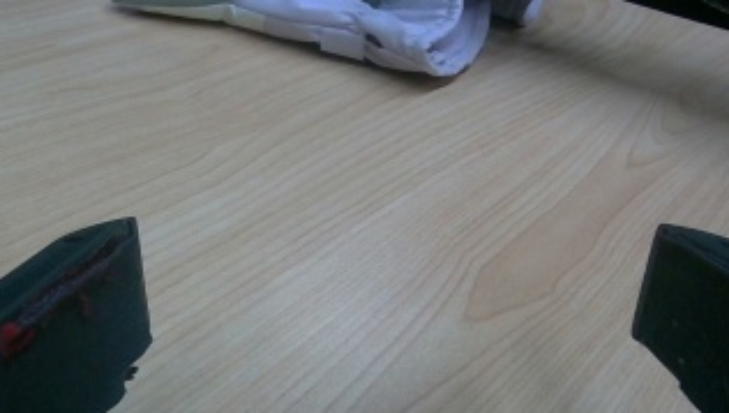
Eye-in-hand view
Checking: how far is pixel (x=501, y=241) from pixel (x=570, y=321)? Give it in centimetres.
3.9 cm
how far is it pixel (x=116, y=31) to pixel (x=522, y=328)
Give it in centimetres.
29.7 cm
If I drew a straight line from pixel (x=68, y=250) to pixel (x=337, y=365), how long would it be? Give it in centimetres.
8.7 cm
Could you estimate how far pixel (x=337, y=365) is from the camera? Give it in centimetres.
14.1 cm
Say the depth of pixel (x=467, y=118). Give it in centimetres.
25.7 cm
